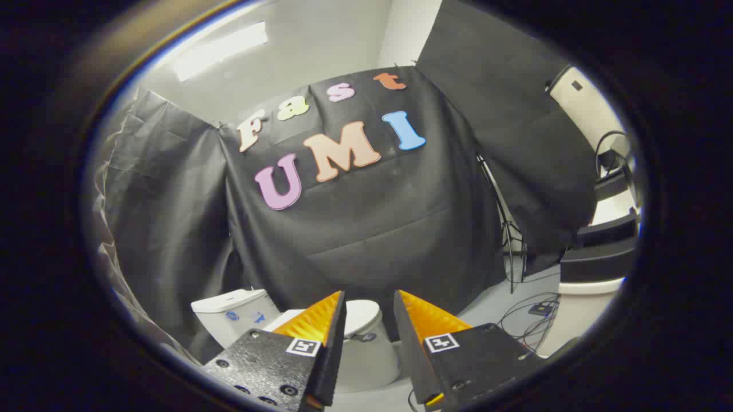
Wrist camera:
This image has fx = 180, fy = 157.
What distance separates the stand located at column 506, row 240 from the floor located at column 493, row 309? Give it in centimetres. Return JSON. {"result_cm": 60.8}
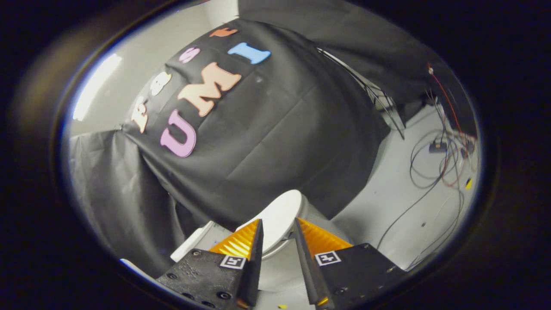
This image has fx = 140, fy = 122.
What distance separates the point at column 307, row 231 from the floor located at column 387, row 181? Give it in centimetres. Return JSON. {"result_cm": 71.7}
